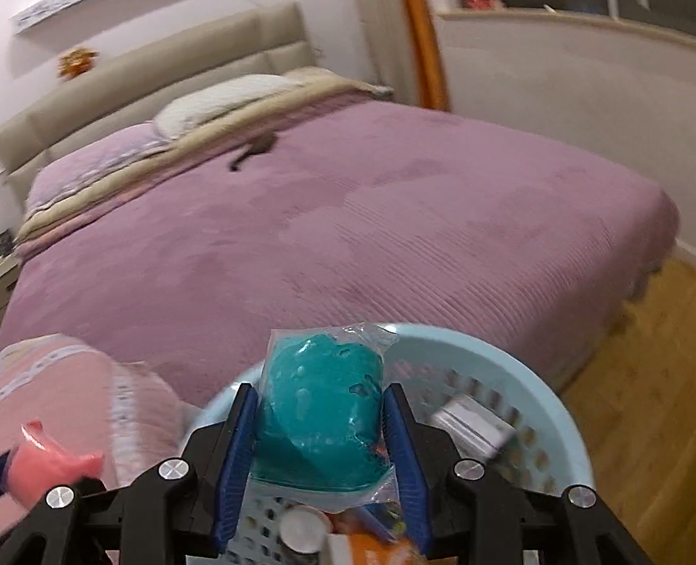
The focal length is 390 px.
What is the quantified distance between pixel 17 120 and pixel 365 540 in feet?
7.462

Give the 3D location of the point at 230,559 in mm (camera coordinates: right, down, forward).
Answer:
(-82, 200, 220)

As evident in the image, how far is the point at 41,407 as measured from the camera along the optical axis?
0.262 meters

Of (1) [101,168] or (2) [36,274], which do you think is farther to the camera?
(1) [101,168]

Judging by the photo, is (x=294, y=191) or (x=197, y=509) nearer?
(x=197, y=509)

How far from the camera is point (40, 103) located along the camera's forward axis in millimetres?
1383

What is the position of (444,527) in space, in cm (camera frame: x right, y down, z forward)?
(2.0, 4.8, 6.4)

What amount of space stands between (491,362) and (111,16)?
2393 millimetres

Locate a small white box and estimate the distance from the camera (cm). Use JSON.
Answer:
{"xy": [476, 427], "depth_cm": 25.4}

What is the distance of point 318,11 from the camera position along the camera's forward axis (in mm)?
2052

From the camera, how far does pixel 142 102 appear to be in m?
1.653

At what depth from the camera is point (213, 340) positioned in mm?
585

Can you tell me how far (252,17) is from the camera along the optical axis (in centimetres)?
178.4

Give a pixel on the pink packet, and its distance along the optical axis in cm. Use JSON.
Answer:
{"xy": [50, 465], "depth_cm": 11.5}

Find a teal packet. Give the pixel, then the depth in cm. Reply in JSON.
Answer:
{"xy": [321, 420], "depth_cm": 10.6}

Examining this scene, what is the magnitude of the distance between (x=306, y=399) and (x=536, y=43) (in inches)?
74.36

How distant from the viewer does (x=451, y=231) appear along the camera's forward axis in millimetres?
695

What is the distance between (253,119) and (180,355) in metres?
1.226

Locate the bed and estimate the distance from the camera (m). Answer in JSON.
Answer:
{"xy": [356, 234], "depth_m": 0.745}

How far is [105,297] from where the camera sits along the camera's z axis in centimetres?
77.5

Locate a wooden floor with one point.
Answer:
(671, 411)

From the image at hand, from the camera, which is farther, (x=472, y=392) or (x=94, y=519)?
(x=472, y=392)

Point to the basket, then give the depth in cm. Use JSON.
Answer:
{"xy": [570, 442], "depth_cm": 19.5}
